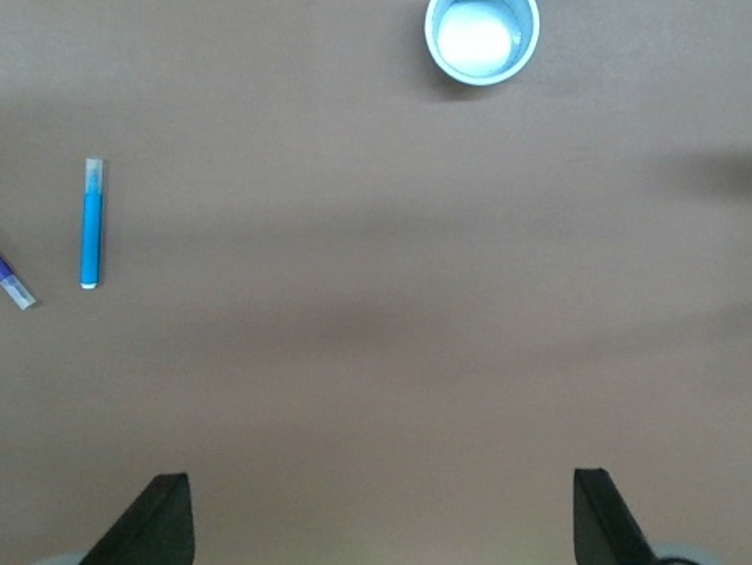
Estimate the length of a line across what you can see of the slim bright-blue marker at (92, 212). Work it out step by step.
Real span ≈ 12.9 cm
Opposite edges: (88, 289), (96, 160)
Apparent span = √((96 - 88)² + (289 - 160)²) = 129 px
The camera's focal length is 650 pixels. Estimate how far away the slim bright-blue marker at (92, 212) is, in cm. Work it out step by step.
Distance = focal length × real span / apparent span = 650 × 12.9 / 129 = 65.0 cm
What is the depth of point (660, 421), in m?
0.668
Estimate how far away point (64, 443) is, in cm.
69.8
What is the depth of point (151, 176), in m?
0.634
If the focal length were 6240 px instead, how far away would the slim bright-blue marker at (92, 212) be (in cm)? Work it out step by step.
Distance = focal length × real span / apparent span = 6240 × 12.9 / 129 = 624.0 cm
